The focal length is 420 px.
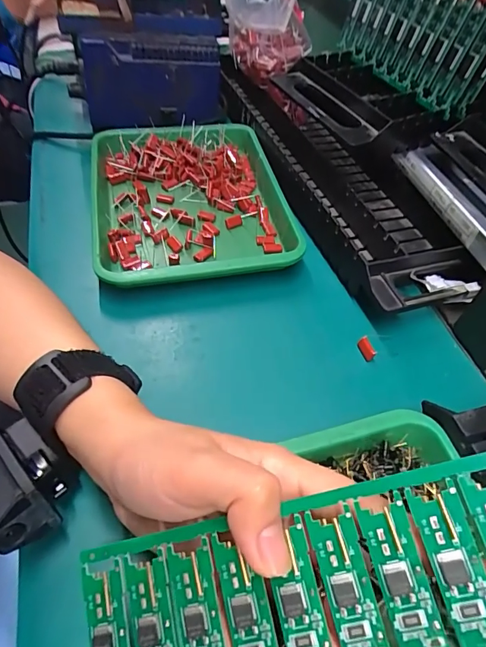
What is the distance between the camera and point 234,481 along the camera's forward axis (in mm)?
134

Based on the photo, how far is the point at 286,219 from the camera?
0.360 metres

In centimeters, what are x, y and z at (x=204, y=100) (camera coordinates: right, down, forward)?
(-4.4, -25.2, 47.6)

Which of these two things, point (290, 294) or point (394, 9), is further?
point (394, 9)

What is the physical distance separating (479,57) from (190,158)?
25.8 centimetres

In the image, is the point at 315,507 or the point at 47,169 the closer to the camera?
the point at 315,507

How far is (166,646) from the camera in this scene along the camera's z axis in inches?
5.48

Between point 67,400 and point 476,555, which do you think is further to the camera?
point 67,400

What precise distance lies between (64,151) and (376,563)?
466 mm

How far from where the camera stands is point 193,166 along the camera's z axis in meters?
0.411

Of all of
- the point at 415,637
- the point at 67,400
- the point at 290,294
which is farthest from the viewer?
the point at 290,294

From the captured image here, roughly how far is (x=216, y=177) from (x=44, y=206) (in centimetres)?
15.9

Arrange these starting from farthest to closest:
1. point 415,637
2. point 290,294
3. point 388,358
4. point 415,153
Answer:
point 415,153, point 290,294, point 388,358, point 415,637

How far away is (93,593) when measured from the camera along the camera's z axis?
15.0cm

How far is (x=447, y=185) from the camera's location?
0.348m

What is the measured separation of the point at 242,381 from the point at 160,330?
0.071 meters

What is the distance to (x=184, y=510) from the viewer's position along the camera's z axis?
0.147 meters

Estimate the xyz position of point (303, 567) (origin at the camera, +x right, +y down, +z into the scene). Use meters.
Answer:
(0.020, 0.079, 0.137)

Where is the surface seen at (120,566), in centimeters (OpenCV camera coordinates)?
(-4.4, 8.7, 15.0)

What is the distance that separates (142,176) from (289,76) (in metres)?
0.179

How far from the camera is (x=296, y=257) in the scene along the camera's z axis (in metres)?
0.327

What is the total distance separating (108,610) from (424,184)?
37.2 centimetres

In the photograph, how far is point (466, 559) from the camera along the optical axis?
0.414 ft
